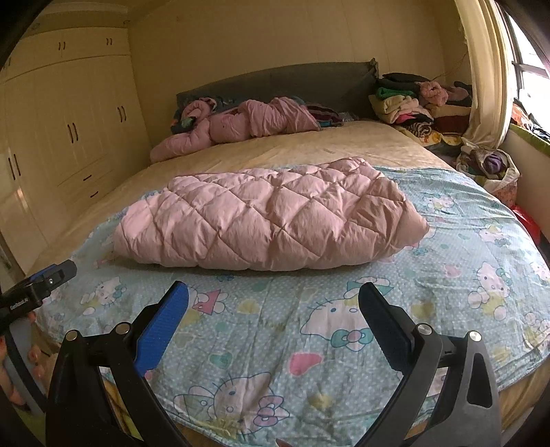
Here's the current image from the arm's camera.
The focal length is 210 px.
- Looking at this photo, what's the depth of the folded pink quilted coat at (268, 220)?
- 309 mm
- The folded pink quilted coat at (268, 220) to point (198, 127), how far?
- 1520 mm
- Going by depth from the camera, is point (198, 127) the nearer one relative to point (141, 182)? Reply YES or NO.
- NO
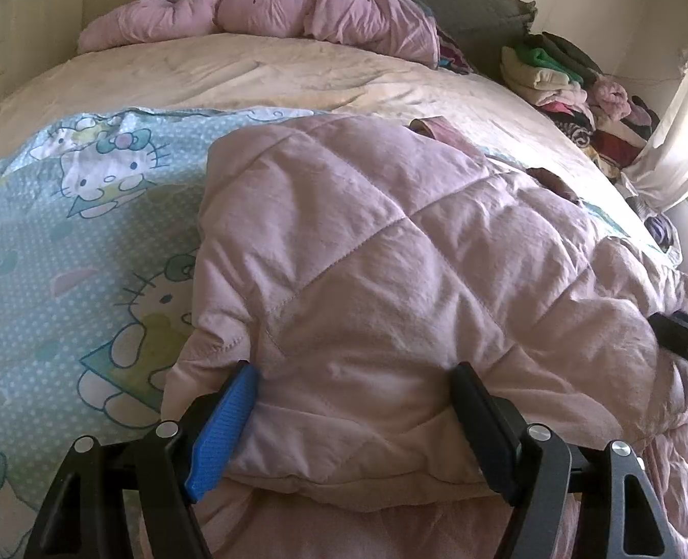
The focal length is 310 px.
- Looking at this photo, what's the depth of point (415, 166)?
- 141 mm
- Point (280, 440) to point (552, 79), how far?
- 1723 mm
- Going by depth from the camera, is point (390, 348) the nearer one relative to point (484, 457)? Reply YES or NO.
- NO
